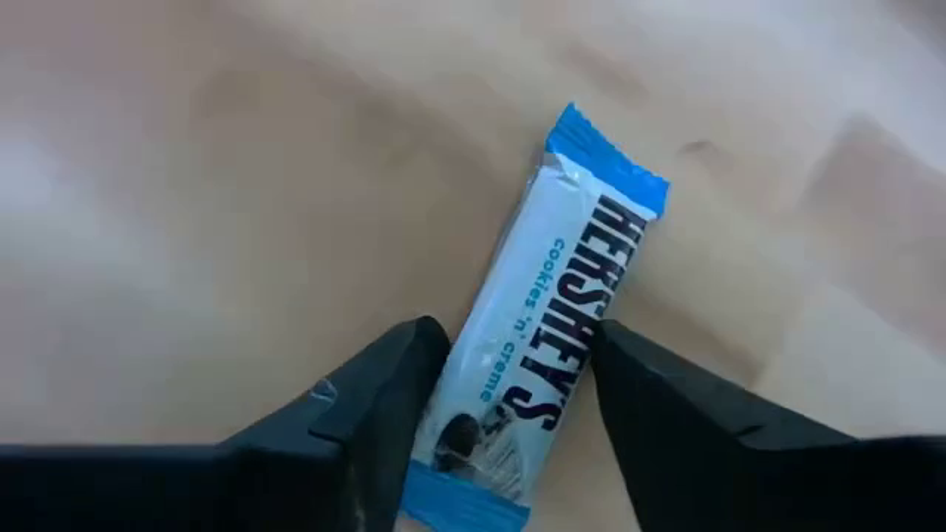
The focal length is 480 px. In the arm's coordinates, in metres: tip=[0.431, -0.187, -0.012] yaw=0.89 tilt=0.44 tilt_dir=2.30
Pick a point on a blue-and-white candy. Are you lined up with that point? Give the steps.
Blue-and-white candy: at (555, 319)
Spot straight below the gripper: (517, 344)
Offset right in the image ≈ 0.005 m
Offset up in the image ≈ 0.005 m
Image right, in the arm's axes = (cos(yaw), sin(yaw)) = (cos(0.89), sin(0.89)) = (0.629, 0.777)
Image up, in the arm's axes = (-sin(yaw), cos(yaw)) = (-0.777, 0.629)
Move = offset right × image right + offset up × image up = 0.005 × (0.629, 0.777) + 0.005 × (-0.777, 0.629) = (-0.001, 0.007) m
New position = tip + move = (0.431, -0.187) + (-0.001, 0.007) = (0.430, -0.180) m
Distance to move = √((-0.001)² + 0.007²) = 0.007 m
Lined up (within 0.02 m)? 0.007 < 0.02, so yes
